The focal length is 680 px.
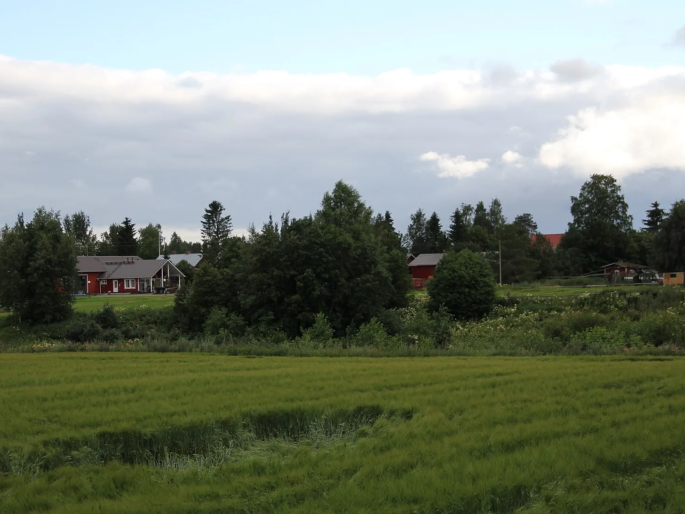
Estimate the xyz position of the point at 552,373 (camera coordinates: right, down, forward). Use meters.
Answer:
(5.24, 2.92, 17.14)

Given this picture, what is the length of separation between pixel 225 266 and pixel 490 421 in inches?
1634

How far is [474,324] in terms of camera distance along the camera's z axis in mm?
43461

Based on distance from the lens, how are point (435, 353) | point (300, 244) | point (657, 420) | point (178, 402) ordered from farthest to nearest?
point (300, 244), point (435, 353), point (178, 402), point (657, 420)

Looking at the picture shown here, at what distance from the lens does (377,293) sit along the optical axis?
44.3 m

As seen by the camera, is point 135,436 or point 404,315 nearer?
point 135,436

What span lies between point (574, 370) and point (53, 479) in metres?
13.2

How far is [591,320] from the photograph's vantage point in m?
37.3

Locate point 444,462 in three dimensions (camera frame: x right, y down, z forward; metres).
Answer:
(1.39, 2.80, 9.32)

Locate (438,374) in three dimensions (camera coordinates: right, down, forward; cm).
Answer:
(249, 307, 1780)

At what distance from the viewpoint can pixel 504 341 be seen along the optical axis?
100 ft

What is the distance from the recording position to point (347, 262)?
45411 mm

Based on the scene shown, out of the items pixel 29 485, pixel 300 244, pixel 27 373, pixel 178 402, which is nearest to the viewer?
pixel 29 485

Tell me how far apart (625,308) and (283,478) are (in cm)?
3807

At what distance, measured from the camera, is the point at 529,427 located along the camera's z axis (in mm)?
11076

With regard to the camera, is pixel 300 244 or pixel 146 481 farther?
pixel 300 244

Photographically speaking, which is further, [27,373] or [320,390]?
[27,373]

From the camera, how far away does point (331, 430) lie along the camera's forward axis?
1240 centimetres

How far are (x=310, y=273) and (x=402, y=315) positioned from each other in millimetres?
9194

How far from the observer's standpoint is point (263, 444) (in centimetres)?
1124

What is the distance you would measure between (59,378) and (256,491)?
12.0 meters

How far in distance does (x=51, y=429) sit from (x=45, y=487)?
3.12m

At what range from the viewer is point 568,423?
11350 millimetres
